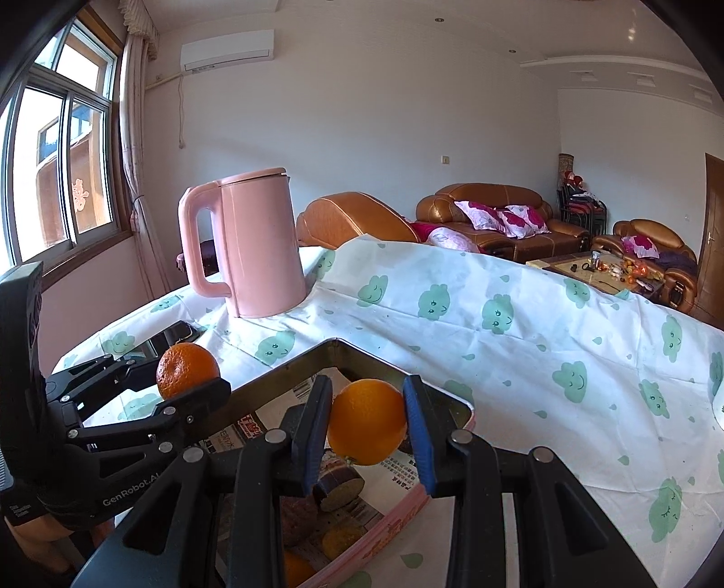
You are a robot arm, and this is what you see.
the surface at (x=313, y=179) camera range ... 2.18 m
depth to the surface at (x=428, y=217) ... 2.48 m
the surface at (x=421, y=193) range from camera ... 2.62 m
